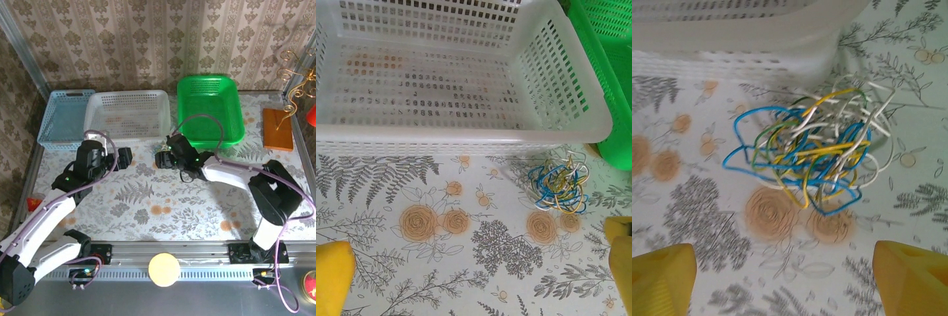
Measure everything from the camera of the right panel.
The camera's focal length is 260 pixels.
move to the basket at (733, 39) in tool frame (cm)	1.9 left, 7.1 up and 3.7 forward
